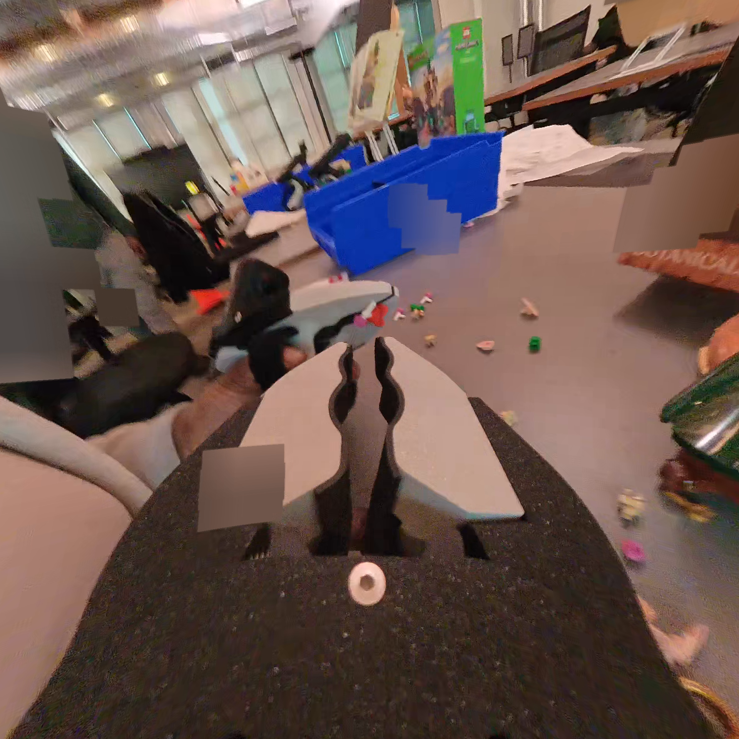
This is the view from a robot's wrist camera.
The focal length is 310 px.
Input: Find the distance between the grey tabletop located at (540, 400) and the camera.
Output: 20.8cm.
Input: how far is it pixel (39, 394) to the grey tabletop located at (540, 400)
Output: 117.4cm.
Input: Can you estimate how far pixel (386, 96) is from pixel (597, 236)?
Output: 81.6cm.
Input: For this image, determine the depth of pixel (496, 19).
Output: 438.6cm.
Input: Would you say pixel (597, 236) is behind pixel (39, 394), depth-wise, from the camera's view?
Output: No.
